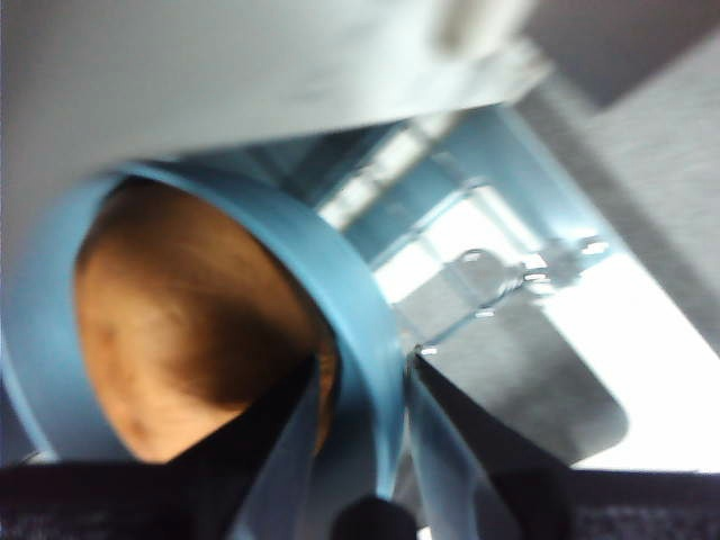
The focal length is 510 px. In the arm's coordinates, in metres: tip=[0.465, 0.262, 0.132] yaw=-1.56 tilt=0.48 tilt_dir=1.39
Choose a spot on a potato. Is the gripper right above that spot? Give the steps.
Potato: at (192, 327)
Going straight down, the gripper lands at: (368, 366)
Gap right in the picture ≈ -0.034 m
Gap up in the picture ≈ 0.013 m
Picture right, in the arm's axes = (cos(yaw), sin(yaw)) = (cos(-1.56), sin(-1.56)) = (0.011, -1.000)
Picture up, in the arm's axes = (-sin(yaw), cos(yaw)) = (1.000, 0.011)
Move = gap right × picture right + gap up × picture up = -0.034 × (0.011, -1.000) + 0.013 × (1.000, 0.011) = (0.013, 0.034) m
New position = tip + move = (0.465, 0.262) + (0.013, 0.034) = (0.478, 0.296) m
Length of the move = √(0.013² + 0.034²) = 0.036 m
Lined up (within 0.02 m)? 0.036 ≥ 0.02, so no
